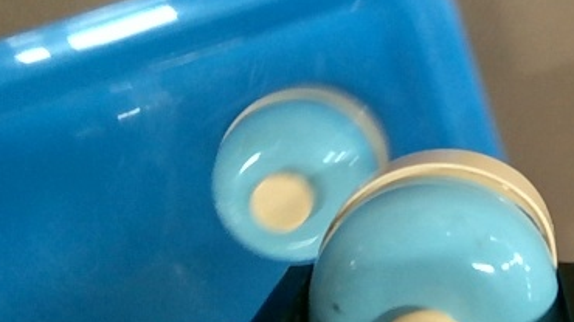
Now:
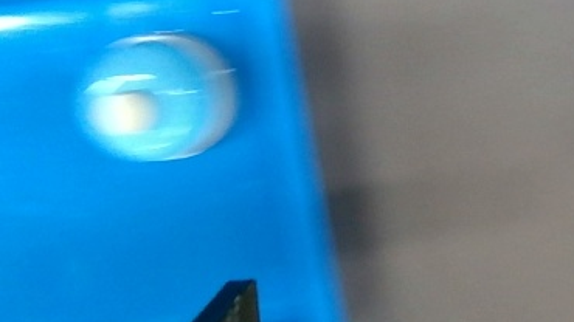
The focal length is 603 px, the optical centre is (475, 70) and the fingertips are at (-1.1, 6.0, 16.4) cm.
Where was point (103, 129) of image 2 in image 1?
[255, 226]
